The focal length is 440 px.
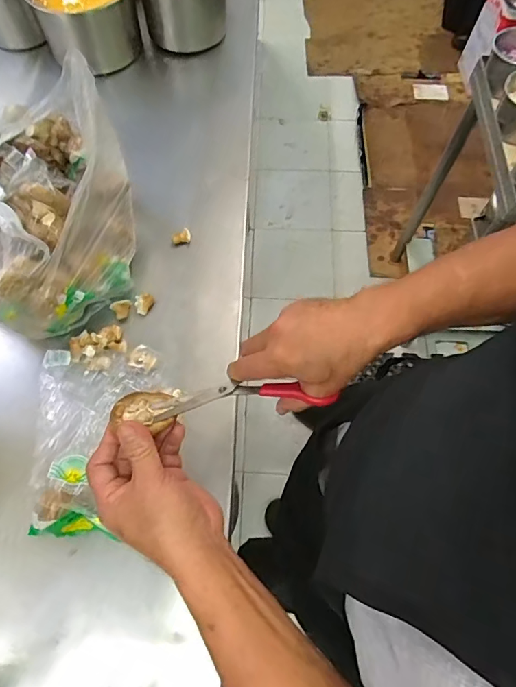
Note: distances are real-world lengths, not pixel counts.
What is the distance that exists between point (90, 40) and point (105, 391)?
0.650 metres

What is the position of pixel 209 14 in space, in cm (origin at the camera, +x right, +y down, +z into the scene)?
(-9.3, -63.2, 80.8)

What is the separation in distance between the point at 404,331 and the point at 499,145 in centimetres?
74.3

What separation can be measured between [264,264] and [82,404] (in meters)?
1.210

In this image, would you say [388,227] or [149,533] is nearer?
[149,533]

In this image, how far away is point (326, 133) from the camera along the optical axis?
6.146 feet

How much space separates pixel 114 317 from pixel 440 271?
16.95 inches

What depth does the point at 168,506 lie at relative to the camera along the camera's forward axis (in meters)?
0.353

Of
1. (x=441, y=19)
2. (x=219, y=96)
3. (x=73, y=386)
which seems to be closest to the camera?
(x=73, y=386)

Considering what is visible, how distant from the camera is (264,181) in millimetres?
1723

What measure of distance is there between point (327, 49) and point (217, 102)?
1500 mm

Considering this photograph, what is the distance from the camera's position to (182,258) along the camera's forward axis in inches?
25.96

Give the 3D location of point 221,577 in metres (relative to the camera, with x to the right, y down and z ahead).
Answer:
(-0.028, 0.180, 0.349)

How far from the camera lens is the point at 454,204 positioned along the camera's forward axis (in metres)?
1.972

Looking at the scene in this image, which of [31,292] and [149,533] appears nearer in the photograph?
[149,533]

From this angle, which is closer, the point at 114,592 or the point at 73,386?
the point at 114,592

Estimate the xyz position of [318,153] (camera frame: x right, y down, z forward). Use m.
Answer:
(0.253, -0.798, 1.815)

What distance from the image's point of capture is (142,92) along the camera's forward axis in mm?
876

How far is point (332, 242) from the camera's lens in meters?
1.713

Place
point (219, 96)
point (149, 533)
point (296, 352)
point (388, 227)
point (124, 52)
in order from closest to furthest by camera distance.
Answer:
point (149, 533) < point (296, 352) < point (124, 52) < point (219, 96) < point (388, 227)

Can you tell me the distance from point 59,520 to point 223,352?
27.8cm

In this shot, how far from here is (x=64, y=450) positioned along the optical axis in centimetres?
49.0

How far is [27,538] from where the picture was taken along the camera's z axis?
0.514 metres
